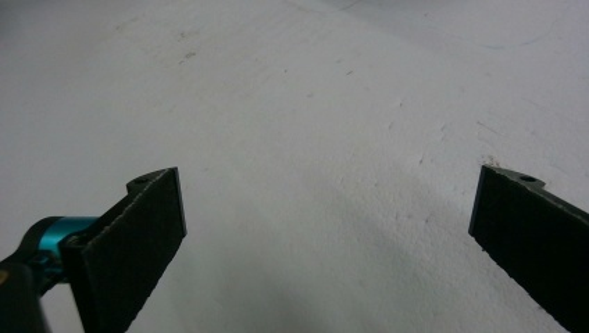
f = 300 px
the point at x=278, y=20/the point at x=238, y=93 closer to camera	the point at x=238, y=93
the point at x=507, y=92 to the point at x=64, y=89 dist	310 mm
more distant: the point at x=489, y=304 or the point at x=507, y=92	the point at x=507, y=92
